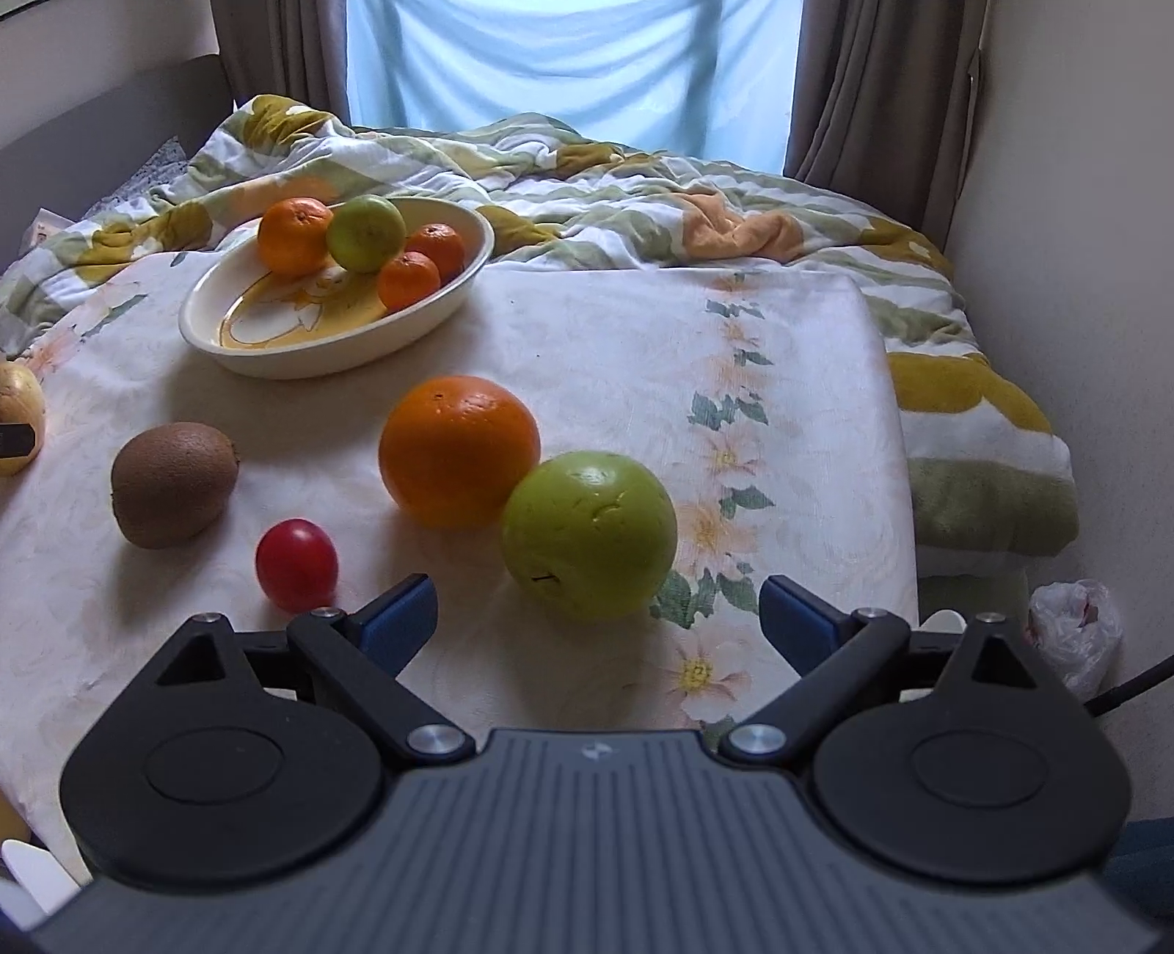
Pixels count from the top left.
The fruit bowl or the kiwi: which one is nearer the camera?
kiwi
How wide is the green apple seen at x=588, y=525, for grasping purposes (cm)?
5.2
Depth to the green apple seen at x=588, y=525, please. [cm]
15.1
